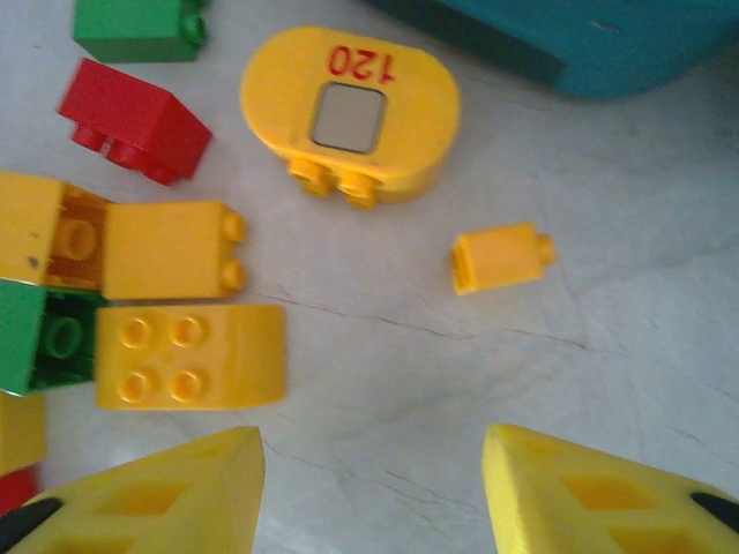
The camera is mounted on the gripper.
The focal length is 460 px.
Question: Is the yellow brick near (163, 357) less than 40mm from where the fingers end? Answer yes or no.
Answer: No.

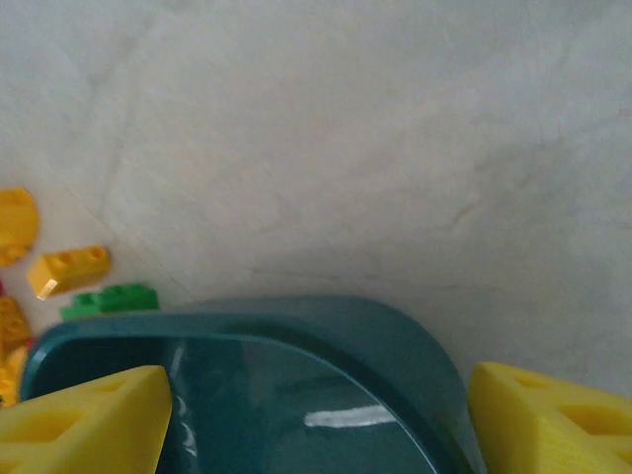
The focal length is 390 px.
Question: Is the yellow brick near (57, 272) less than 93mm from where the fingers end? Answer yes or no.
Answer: No.

